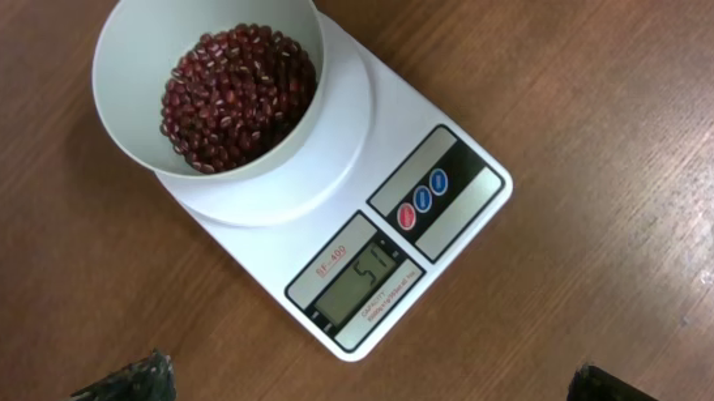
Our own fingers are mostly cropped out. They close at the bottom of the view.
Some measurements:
The forward offset of the scale at (346, 227) from the gripper's fingertips along the tool axis is 16cm.
From the fingertips, the distance to the bowl at (152, 32) comes to 22cm.
Centering the tool tip on the scale at (346, 227) calls for a sideways translation of 2cm to the left.
